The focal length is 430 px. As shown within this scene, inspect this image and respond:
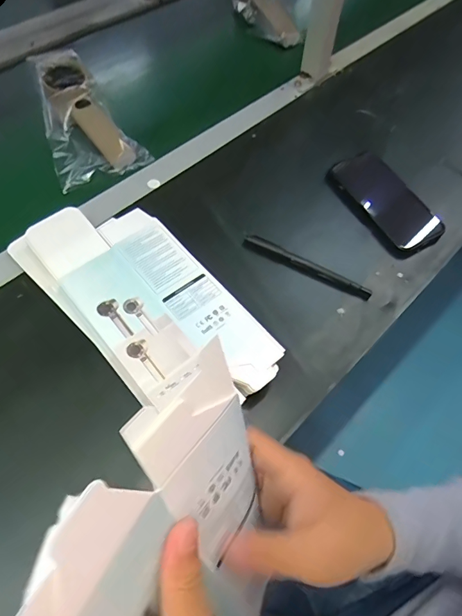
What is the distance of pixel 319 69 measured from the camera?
61.2 cm

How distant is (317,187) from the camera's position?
546 millimetres

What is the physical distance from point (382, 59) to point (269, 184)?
0.306 meters

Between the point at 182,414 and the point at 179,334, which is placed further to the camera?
the point at 179,334

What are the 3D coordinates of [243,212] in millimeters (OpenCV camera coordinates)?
(15, -117, 521)

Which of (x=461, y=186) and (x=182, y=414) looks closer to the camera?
(x=182, y=414)

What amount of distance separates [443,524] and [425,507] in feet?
0.052

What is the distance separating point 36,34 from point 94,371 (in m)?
0.589

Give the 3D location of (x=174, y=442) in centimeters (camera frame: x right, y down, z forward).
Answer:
(-2.3, 5.5, 17.5)

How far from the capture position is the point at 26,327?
1.355 feet

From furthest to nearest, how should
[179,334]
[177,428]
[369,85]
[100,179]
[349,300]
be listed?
[369,85] → [100,179] → [349,300] → [179,334] → [177,428]

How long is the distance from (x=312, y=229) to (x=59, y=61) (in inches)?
14.94

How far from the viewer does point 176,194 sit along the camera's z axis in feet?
1.661

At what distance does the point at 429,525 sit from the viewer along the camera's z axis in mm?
309

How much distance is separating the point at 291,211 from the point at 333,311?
14.6cm

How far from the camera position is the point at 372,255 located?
485mm

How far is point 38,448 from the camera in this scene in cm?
37.4

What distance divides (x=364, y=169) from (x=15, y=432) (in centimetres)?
49.3

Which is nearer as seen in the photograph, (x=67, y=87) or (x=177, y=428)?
(x=177, y=428)

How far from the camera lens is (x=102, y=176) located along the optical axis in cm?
52.0

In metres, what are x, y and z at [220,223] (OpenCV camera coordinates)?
(-0.012, -0.097, 0.489)

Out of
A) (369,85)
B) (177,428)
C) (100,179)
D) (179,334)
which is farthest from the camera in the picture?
(369,85)

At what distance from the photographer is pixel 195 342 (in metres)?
0.378
